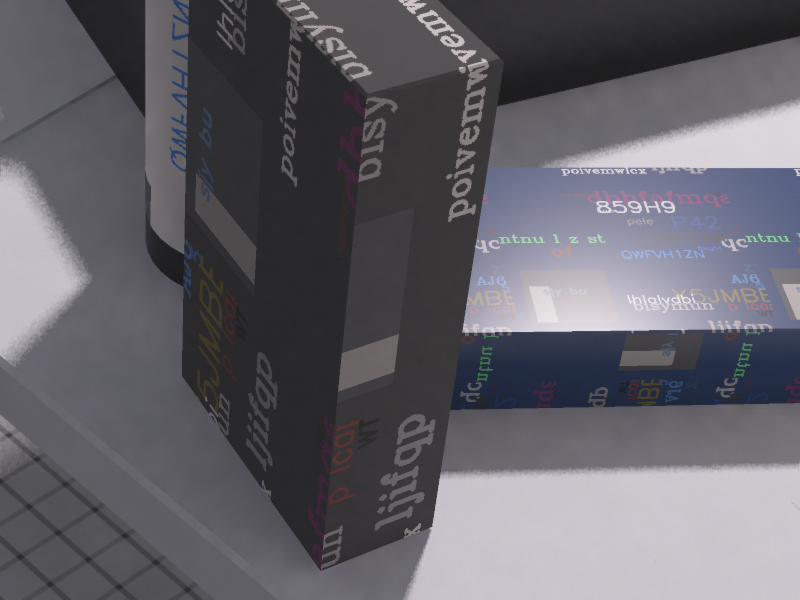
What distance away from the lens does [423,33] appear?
453 millimetres

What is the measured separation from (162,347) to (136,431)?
0.04 meters

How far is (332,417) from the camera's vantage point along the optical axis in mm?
502

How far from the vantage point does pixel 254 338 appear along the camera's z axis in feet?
1.76

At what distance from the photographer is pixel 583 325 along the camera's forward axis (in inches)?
23.08

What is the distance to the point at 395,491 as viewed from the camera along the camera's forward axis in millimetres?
538

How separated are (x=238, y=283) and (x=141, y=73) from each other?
0.614 feet

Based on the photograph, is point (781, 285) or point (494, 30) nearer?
point (781, 285)

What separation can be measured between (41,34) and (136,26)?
0.07m

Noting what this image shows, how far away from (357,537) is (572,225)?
5.76 inches

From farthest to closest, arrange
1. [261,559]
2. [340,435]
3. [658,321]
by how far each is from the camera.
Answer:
1. [658,321]
2. [261,559]
3. [340,435]

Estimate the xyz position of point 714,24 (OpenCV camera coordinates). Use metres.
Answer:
(0.132, -0.116, 0.763)

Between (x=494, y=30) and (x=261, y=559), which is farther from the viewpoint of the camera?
(x=494, y=30)

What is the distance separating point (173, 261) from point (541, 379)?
0.14 metres

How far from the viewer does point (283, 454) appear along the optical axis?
542mm

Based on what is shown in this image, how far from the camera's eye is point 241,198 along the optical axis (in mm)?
514

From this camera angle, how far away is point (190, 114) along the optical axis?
529 millimetres

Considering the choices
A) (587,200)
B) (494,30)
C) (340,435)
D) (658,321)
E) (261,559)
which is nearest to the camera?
(340,435)

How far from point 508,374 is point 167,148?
0.14 metres

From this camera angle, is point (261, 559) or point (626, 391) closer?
point (261, 559)

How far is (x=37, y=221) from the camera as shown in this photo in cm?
65.4

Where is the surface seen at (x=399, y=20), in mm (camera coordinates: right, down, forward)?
(0, -70, 457)

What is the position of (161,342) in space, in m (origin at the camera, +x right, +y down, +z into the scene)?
(-0.080, 0.014, 0.612)
